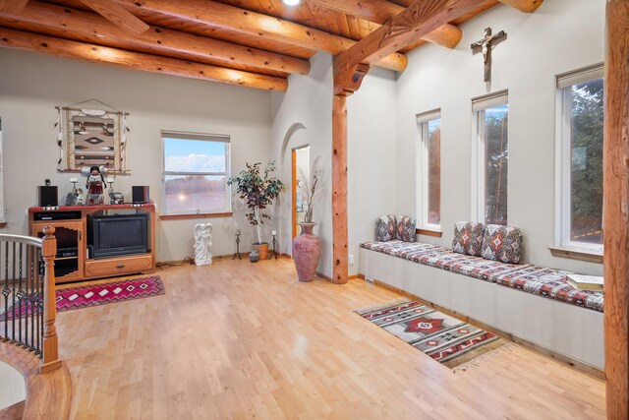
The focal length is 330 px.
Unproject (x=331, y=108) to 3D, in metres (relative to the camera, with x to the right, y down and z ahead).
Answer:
(0.23, -1.34, 4.33)

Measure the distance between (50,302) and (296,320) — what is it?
1.90m

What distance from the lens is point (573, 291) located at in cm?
230

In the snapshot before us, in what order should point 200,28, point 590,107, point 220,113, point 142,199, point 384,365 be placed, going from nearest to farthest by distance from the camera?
point 384,365
point 590,107
point 200,28
point 142,199
point 220,113

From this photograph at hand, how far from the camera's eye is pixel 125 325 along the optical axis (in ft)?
9.87

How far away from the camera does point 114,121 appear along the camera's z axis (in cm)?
497

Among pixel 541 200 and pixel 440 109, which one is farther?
pixel 440 109

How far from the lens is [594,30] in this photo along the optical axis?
2703 millimetres

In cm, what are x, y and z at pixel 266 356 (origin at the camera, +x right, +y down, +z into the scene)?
(-35, 109, 243)

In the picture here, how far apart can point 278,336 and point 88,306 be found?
7.32ft

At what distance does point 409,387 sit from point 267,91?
5.47m

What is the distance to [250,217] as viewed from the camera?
19.0ft

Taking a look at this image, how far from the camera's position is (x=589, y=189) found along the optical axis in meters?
2.86

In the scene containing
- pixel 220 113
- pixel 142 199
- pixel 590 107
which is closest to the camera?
pixel 590 107

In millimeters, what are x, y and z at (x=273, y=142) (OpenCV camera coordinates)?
(-761, -1265, 6117)

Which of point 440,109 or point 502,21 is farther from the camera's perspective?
point 440,109

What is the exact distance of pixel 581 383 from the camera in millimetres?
2062

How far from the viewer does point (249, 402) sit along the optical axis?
6.27 ft

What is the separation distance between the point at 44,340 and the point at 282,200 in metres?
4.04

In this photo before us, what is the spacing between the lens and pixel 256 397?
196 cm

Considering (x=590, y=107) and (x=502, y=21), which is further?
(x=502, y=21)

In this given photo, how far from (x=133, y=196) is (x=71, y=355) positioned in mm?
2888

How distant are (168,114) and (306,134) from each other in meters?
2.29
